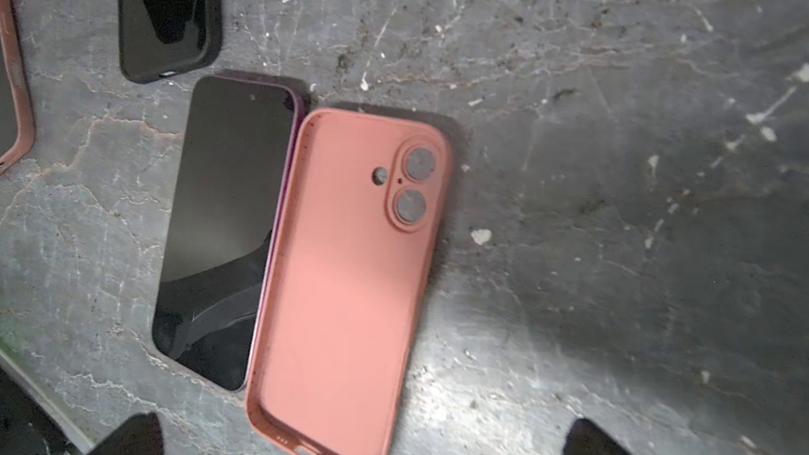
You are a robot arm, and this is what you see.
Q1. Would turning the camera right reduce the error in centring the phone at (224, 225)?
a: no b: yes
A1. a

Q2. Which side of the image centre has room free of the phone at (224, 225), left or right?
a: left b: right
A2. b

